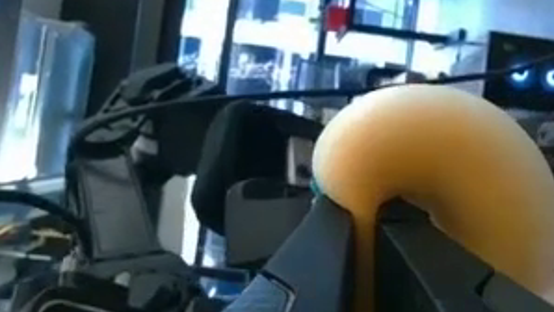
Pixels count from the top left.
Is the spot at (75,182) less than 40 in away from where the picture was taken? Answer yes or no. yes
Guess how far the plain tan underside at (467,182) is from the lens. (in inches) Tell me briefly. Close to 3.9 in.
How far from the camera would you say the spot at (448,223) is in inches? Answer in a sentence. The spot at (448,223) sits about 3.9 in away.
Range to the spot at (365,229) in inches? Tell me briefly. 3.8 in or so.
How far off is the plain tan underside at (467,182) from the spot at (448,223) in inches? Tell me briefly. Looks like 0.3 in.
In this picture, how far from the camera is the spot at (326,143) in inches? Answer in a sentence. The spot at (326,143) sits about 4.2 in away.
